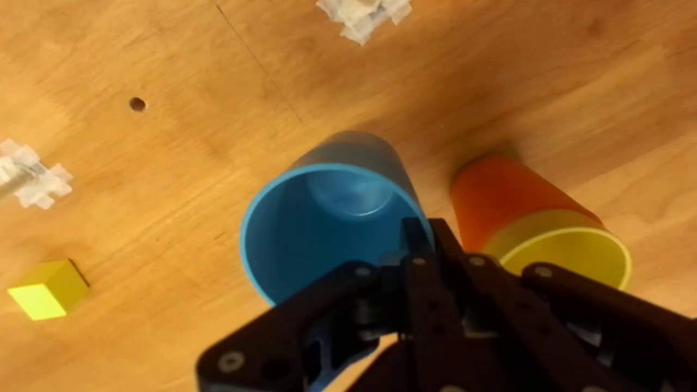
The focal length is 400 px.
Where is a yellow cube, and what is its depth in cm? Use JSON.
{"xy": [52, 287], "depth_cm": 29.9}
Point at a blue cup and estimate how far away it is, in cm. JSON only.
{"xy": [325, 214], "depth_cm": 23.1}
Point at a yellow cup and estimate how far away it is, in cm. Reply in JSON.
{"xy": [521, 241], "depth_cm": 19.6}
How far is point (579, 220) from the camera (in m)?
0.194
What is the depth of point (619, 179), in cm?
30.2
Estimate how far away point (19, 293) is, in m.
0.296
